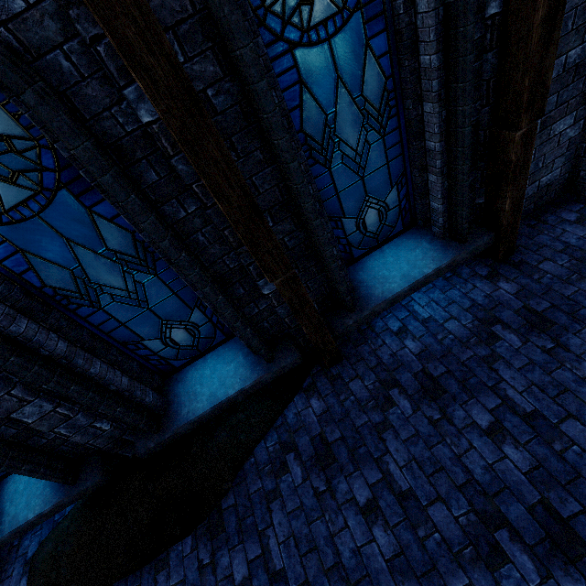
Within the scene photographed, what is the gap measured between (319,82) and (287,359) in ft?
9.96

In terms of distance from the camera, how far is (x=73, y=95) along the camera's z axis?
1.92 m

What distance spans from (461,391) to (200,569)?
138 inches

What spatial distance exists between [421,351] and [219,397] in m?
2.70

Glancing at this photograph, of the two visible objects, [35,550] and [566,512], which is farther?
[35,550]

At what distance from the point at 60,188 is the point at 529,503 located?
193 inches

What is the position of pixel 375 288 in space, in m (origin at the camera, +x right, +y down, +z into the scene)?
(1.11, -0.06, 3.94)

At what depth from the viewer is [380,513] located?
2.92m

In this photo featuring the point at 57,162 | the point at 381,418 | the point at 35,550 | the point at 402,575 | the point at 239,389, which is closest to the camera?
the point at 57,162

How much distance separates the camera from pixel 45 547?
157 inches

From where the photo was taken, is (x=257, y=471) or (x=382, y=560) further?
(x=257, y=471)

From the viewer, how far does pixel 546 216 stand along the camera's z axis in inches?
173

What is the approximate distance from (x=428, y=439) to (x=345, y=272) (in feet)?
6.81

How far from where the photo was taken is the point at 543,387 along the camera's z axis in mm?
3062

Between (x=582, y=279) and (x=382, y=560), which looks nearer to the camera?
(x=382, y=560)

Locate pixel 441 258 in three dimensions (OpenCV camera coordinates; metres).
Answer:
(1.96, -0.45, 3.86)

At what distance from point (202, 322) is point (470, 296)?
3.66 meters

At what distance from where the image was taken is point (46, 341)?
9.22 feet

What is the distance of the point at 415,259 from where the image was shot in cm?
399

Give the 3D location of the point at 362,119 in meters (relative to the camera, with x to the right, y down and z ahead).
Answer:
(0.73, -1.84, 3.11)

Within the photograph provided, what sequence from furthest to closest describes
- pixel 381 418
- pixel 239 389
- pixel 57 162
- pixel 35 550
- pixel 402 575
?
pixel 35 550
pixel 239 389
pixel 381 418
pixel 402 575
pixel 57 162

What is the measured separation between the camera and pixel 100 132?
2.08m

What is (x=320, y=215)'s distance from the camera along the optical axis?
3.06m
